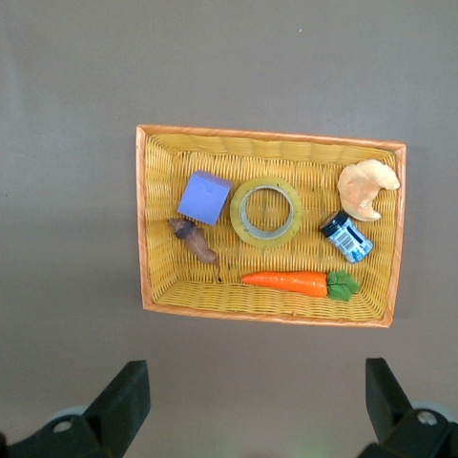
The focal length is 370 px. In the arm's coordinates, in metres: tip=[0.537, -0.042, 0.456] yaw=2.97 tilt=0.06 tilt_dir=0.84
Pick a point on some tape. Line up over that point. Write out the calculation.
Tape: pixel (262, 239)
Where the gripper would land: (282, 219)
Gap right in the image: about -0.030 m
Gap up in the image: about -0.024 m
Image right, in the arm's axes = (cos(yaw), sin(yaw)) = (cos(2.97), sin(2.97)) = (-0.985, 0.171)
Image up, in the arm's axes = (-sin(yaw), cos(yaw)) = (-0.171, -0.985)
Move = gap right * image right + gap up * image up = -0.030 * (-0.985, 0.171) + (-0.024) * (-0.171, -0.985) = (0.034, 0.019) m
New position = tip + move = (0.537, -0.042) + (0.034, 0.019) = (0.571, -0.023) m
Length of the move = sqrt(0.034^2 + 0.019^2) = 0.039 m
Lined up already (within 0.02 m)? 0.039 >= 0.02, so no
